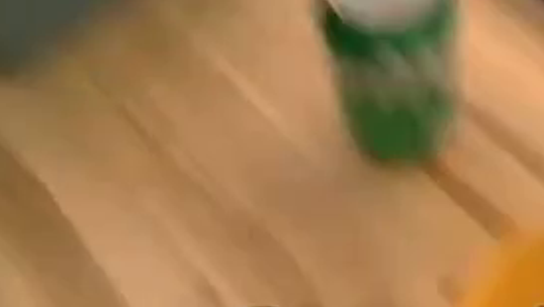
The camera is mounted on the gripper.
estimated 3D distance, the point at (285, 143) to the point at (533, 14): 18.0 centimeters
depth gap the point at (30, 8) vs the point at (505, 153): 9.3 centimeters
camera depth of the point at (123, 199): 41.0 centimeters
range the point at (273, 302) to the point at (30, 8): 25.7 centimeters
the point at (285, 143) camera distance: 40.2 centimeters
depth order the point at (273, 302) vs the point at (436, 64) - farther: The point at (273, 302)
